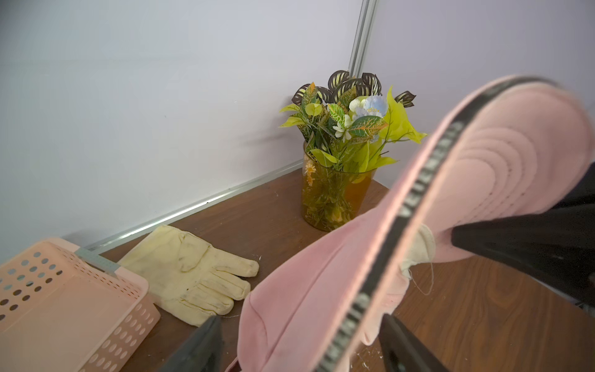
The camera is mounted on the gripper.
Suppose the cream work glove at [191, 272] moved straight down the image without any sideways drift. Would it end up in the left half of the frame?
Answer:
yes
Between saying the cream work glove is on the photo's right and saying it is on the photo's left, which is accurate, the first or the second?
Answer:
the second
